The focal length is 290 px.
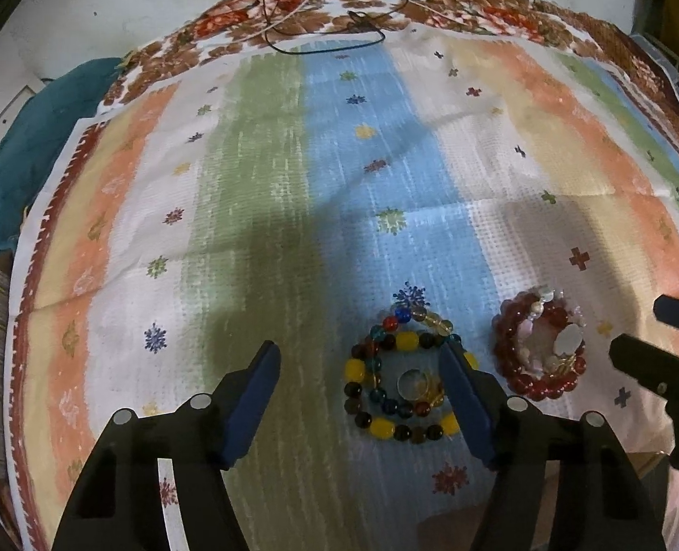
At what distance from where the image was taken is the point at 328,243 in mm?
200

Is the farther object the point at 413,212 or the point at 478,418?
the point at 413,212

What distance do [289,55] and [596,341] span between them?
0.509 meters

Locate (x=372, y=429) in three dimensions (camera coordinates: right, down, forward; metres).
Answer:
(0.017, 0.084, 0.142)

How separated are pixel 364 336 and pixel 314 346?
0.100ft

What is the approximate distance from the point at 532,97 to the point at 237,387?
1.413ft

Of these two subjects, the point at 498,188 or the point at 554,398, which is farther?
the point at 498,188

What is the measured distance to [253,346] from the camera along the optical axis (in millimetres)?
174

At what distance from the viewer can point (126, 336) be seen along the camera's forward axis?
0.182 meters

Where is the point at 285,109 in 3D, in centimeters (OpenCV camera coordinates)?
(-6.1, -18.0, 27.6)

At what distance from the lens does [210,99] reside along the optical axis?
12.37 inches

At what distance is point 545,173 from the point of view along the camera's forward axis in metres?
0.203

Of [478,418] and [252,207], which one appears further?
[252,207]

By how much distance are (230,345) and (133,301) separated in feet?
0.340

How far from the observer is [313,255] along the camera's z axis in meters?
0.198

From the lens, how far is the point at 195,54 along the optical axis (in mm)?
407

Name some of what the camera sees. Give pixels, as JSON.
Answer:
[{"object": "crumpled teal fabric", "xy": [28, 142]}, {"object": "plain whitish wall", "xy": [118, 4]}]

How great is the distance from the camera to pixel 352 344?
169 mm
